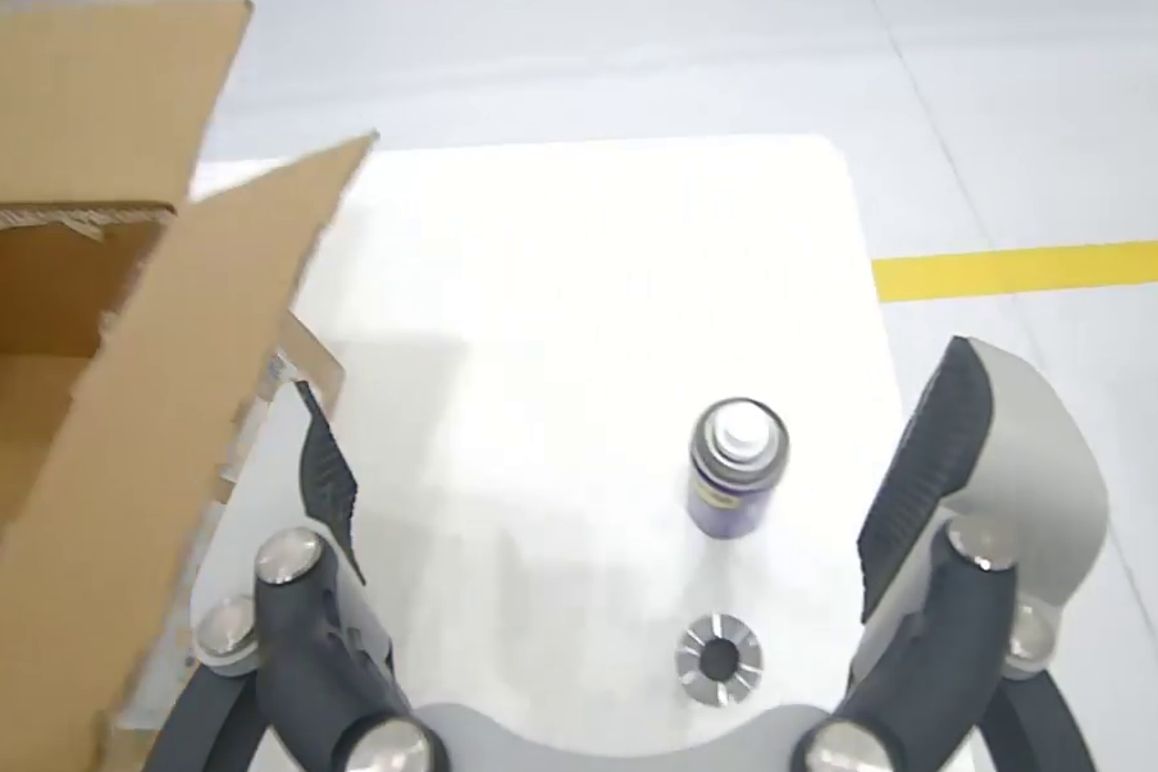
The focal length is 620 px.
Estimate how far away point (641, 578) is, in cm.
33.6
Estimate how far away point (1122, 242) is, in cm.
111.0
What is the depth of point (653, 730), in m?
0.300
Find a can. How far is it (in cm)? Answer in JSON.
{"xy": [738, 444], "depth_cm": 25.8}
